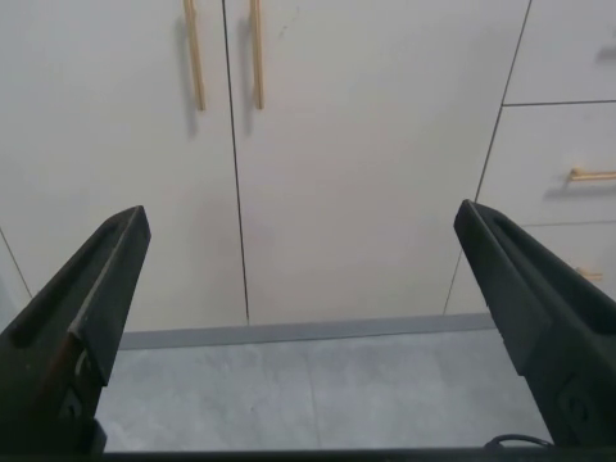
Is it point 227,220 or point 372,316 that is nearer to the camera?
point 227,220

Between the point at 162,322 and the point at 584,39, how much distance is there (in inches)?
33.55

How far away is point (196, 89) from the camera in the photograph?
0.56 meters

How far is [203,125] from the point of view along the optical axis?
0.60 metres

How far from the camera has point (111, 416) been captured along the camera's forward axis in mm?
832

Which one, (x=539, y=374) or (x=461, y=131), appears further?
(x=461, y=131)

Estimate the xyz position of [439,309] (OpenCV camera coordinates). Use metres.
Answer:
(0.281, 0.170, 0.926)

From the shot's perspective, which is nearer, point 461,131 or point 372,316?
point 461,131

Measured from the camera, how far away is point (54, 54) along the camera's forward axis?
20.29 inches

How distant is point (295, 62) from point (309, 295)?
0.45 metres

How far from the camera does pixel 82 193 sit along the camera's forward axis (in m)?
0.63

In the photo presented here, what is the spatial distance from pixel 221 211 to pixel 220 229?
3.7cm

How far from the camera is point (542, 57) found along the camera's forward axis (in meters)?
0.63

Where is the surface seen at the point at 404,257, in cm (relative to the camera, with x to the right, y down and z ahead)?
(18.3, 5.0, 82.0)

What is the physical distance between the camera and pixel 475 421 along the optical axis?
2.873ft

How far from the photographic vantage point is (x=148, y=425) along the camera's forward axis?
82.7 centimetres

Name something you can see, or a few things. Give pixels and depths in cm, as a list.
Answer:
- cupboard doors (236, 166): 65.1 cm

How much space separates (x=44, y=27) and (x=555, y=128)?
76.0 cm
